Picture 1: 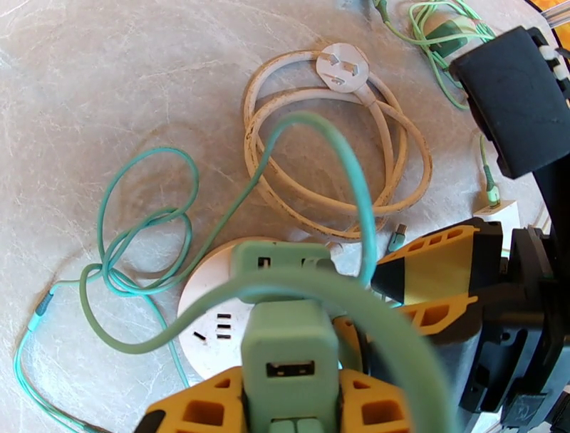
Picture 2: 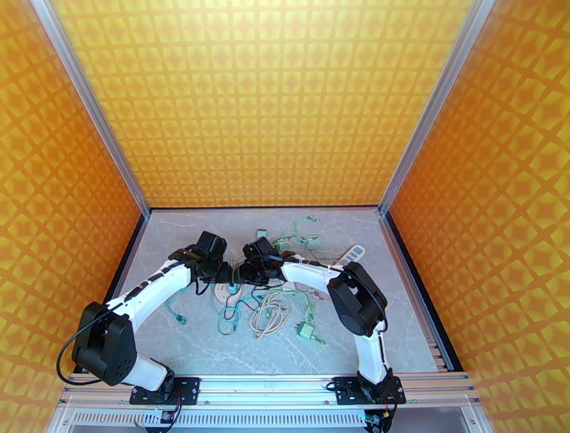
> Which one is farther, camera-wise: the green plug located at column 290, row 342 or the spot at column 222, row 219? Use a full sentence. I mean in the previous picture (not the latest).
Of the pair the green plug located at column 290, row 342 and the spot at column 222, row 219, the one farther out is the spot at column 222, row 219.
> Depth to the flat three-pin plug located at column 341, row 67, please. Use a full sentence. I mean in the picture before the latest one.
Relative to the camera, the flat three-pin plug located at column 341, row 67 sits at a depth of 7.4 inches.
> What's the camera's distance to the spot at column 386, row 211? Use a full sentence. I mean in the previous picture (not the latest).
Seen from the camera, the spot at column 386, row 211 lies at a depth of 7.6 inches.
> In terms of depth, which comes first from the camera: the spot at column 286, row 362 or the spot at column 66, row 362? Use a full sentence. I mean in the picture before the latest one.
Between the spot at column 66, row 362 and the spot at column 286, row 362, the nearer to the camera turns out to be the spot at column 286, row 362.
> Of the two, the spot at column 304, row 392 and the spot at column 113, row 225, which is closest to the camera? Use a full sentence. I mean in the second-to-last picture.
The nearer to the camera, of the spot at column 304, row 392 and the spot at column 113, row 225, is the spot at column 304, row 392.
